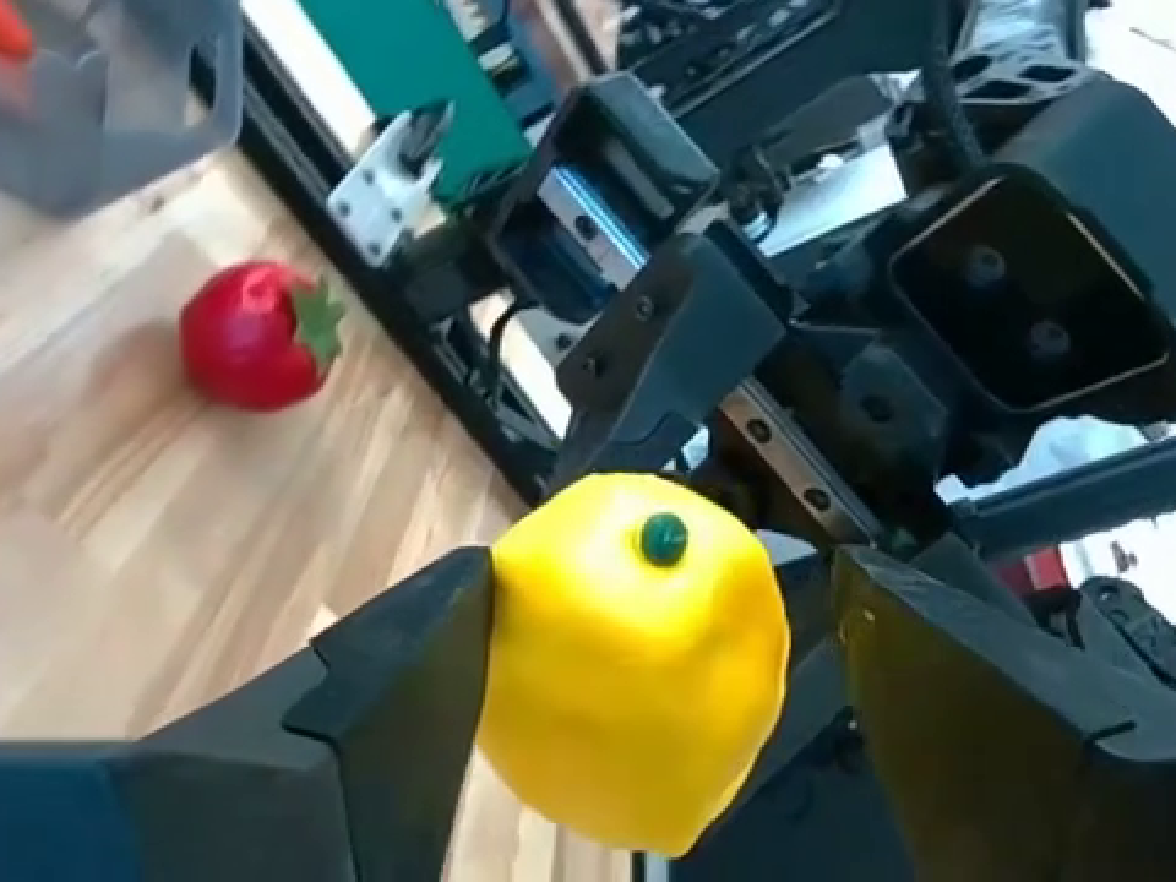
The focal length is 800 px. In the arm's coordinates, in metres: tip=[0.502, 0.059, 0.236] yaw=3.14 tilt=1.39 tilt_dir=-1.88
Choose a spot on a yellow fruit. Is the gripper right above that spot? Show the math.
Yellow fruit: at (640, 635)
Going straight down, the gripper lands at: (673, 586)
Gap right in the picture ≈ -0.007 m
Gap up in the picture ≈ -0.012 m
Picture right, in the arm's axes = (cos(yaw), sin(yaw)) = (cos(3.14), sin(3.14)) = (-1.000, 0.002)
Picture up, in the arm's axes = (-sin(yaw), cos(yaw)) = (-0.002, -1.000)
Move = gap right × picture right + gap up × picture up = -0.007 × (-1.000, 0.002) + (-0.012) × (-0.002, -1.000) = (0.007, 0.012) m
Target = tip + move = (0.502, 0.059) + (0.007, 0.012) = (0.509, 0.071) m
Distance to move = √(0.007² + 0.012²) = 0.014 m
Lined up (within 0.02 m)? 0.014 < 0.02, so yes
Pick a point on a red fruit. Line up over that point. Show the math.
Red fruit: at (260, 317)
Going straight down, the gripper lands at: (673, 586)
Gap right in the picture ≈ -0.004 m
Gap up in the picture ≈ 0.227 m
Picture right, in the arm's axes = (cos(yaw), sin(yaw)) = (cos(3.14), sin(3.14)) = (-1.000, 0.002)
Picture up, in the arm's axes = (-sin(yaw), cos(yaw)) = (-0.002, -1.000)
Move = gap right × picture right + gap up × picture up = -0.004 × (-1.000, 0.002) + 0.227 × (-0.002, -1.000) = (0.004, -0.227) m
Target = tip + move = (0.502, 0.059) + (0.004, -0.227) = (0.506, -0.168) m
Distance to move = √(0.004² + (-0.227)²) = 0.227 m
Lined up already (within 0.02 m)? 0.227 ≥ 0.02, so no
